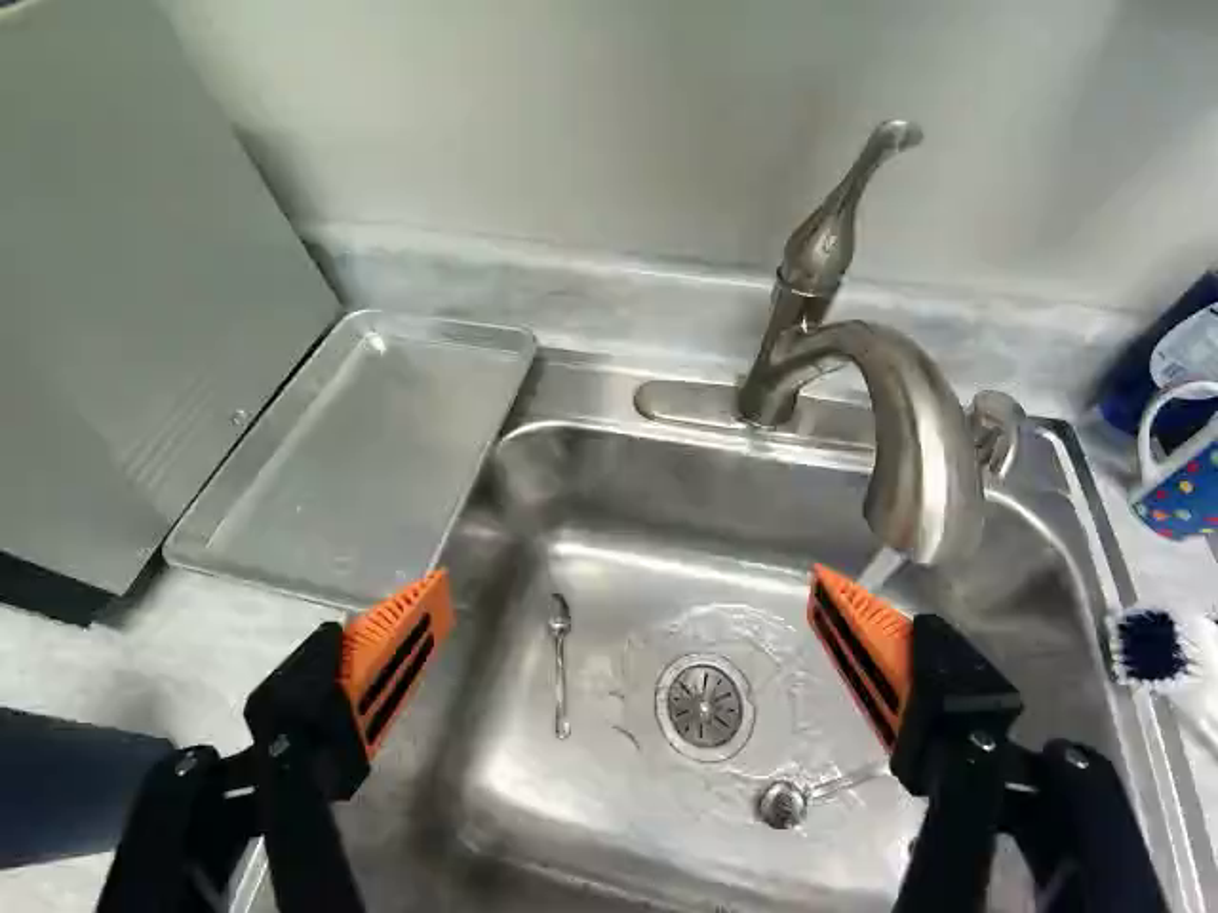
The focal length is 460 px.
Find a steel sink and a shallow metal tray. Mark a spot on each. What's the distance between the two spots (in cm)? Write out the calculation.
Steel sink: pixel (609, 820), depth: about 46.6 cm
Shallow metal tray: pixel (353, 465), depth: about 44.4 cm
Gap in the image plane: about 44.3 cm
Depth gap = 46.6 - 44.4 = 2.2 cm
Distance = sqrt(gap in the image plane^2 + depth gap^2) = sqrt(44.3^2 + 2.2^2) = 44.4 cm
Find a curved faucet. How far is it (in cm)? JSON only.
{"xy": [914, 428], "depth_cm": 21.0}
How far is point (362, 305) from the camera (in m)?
0.545
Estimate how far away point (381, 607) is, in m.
0.147
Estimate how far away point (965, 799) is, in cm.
9.2
